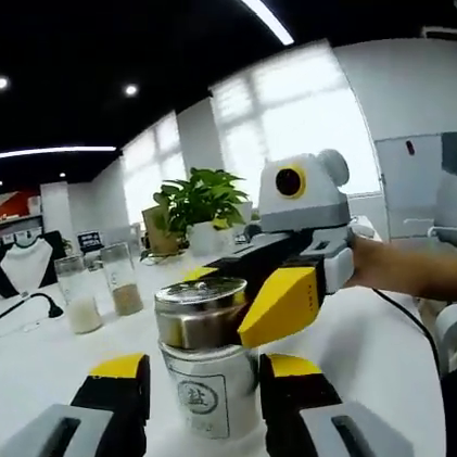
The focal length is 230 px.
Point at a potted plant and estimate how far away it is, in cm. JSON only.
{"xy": [201, 202], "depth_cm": 87.9}
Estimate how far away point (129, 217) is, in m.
4.26
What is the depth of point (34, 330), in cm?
33.7
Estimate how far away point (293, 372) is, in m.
0.08
